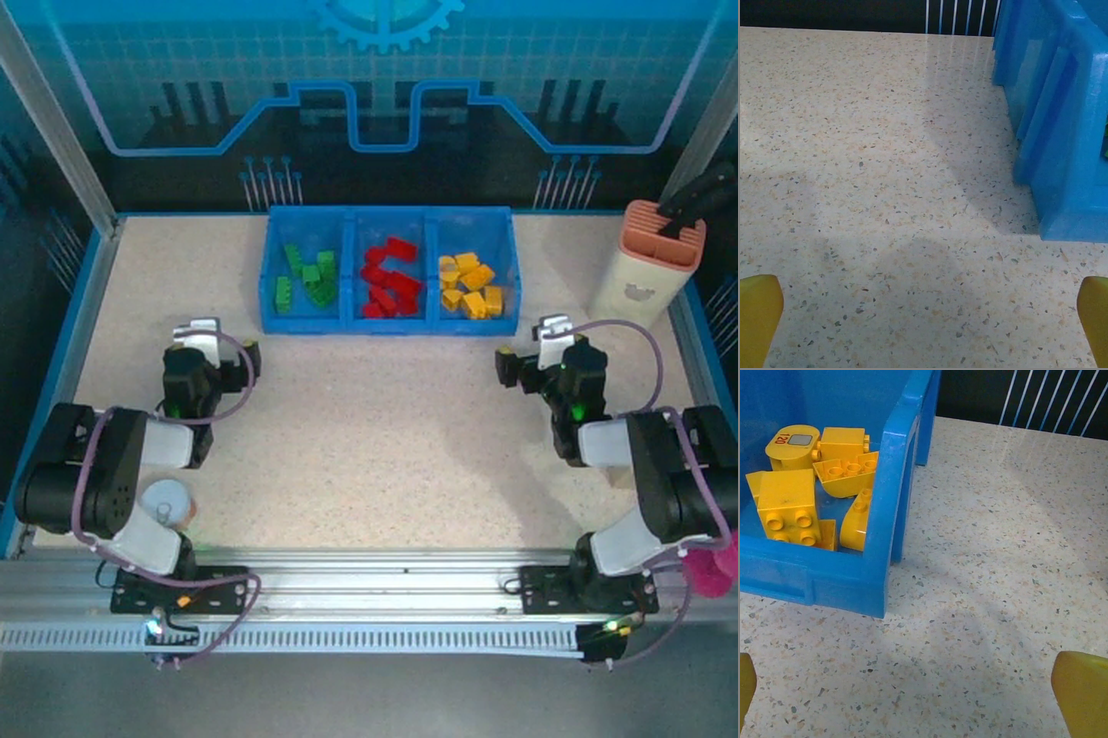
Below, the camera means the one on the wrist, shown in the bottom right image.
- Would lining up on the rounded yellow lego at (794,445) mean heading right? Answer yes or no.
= no
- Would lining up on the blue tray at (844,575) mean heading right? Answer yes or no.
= no
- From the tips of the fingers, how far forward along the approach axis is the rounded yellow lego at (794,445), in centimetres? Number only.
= 20.7
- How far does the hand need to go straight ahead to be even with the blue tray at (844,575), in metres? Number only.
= 0.054
